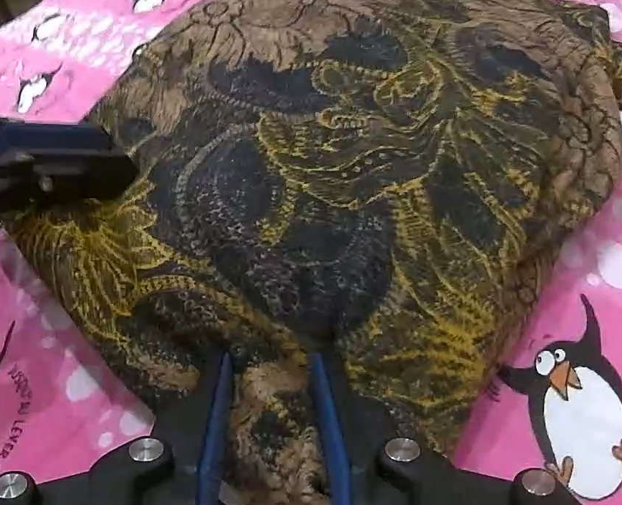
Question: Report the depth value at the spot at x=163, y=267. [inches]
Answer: 5 in

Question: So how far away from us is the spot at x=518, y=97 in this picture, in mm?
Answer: 138 mm

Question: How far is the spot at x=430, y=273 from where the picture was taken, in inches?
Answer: 4 in

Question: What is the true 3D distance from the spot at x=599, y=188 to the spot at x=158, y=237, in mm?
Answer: 149 mm

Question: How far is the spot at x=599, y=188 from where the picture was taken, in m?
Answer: 0.13 m

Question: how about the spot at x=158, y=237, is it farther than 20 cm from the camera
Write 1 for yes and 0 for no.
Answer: 0

